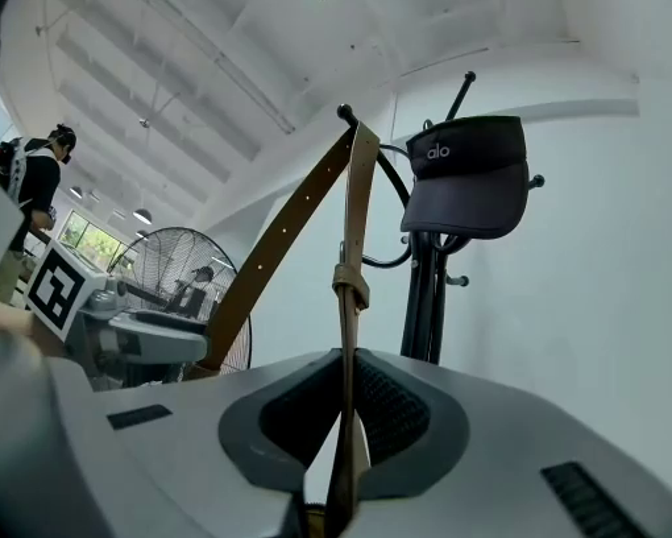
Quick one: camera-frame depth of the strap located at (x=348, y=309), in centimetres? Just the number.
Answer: 11.4
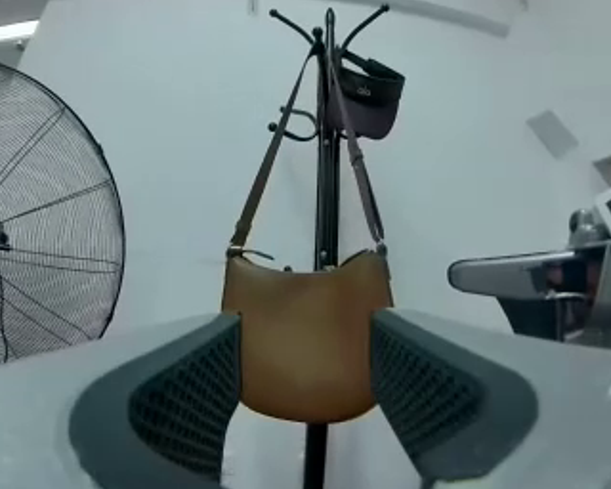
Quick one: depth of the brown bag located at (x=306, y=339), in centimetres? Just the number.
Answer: 42.5
